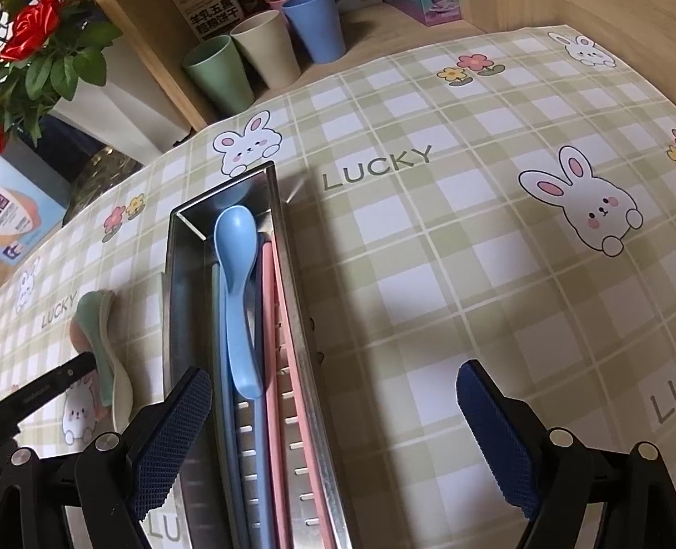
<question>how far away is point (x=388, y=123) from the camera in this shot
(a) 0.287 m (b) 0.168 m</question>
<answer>(a) 0.287 m</answer>
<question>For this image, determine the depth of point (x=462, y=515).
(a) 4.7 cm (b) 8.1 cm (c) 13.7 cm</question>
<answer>(c) 13.7 cm</answer>
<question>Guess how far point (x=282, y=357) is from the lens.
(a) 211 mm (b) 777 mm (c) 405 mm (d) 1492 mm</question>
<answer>(a) 211 mm</answer>
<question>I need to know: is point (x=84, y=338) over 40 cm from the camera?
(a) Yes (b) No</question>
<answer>(b) No</answer>
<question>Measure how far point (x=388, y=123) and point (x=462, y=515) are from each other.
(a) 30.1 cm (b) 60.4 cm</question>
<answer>(a) 30.1 cm</answer>
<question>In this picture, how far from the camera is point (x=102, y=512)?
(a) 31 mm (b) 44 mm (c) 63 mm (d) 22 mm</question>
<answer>(b) 44 mm</answer>
